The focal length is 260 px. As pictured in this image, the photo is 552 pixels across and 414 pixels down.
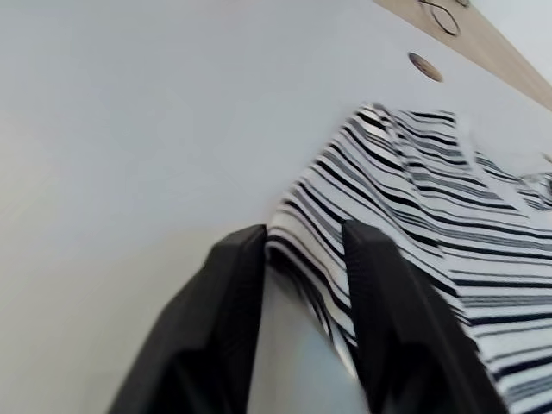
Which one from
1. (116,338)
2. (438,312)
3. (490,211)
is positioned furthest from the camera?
(490,211)

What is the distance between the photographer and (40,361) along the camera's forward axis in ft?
0.24

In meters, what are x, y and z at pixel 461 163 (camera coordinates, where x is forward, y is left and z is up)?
(0.202, -0.136, 0.044)

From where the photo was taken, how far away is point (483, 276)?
15.9 cm

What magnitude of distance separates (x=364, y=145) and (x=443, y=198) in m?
0.07

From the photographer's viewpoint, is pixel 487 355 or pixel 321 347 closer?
pixel 321 347

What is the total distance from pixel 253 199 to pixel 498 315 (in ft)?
0.51

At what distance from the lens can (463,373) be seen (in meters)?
0.04

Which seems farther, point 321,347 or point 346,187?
point 346,187

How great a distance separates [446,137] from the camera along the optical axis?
21.1 cm

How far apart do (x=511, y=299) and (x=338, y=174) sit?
0.13 metres

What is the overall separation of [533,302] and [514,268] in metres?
0.02

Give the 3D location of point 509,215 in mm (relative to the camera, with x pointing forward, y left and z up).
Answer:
(194, -166, 4)

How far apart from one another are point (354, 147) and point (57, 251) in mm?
152

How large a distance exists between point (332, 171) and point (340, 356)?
9.2 cm

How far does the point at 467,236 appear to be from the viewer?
0.17m

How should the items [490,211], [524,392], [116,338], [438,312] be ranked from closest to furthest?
[438,312] → [116,338] → [524,392] → [490,211]

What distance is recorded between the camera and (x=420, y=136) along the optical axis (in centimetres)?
19.8

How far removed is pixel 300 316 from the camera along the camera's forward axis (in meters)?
0.10

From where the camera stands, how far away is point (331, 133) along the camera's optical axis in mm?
164

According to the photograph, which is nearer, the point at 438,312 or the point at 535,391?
the point at 438,312

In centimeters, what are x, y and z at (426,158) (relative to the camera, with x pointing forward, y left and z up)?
(18.8, -10.2, 4.5)

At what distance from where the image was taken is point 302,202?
123 mm
